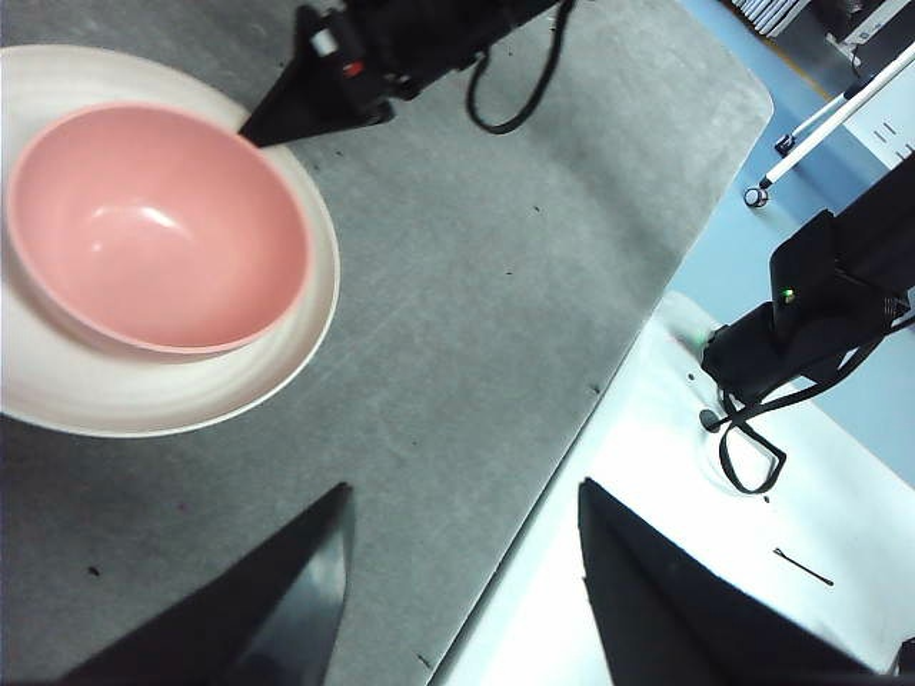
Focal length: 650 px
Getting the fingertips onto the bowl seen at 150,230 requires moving 167 millimetres to the left, 7 millimetres up and 235 millimetres forward.
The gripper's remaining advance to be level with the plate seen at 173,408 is 165 millimetres.
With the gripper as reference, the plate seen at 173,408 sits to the left.
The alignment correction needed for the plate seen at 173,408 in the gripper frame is 136 millimetres to the left and 61 millimetres down.
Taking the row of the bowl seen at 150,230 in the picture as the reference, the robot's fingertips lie below it.
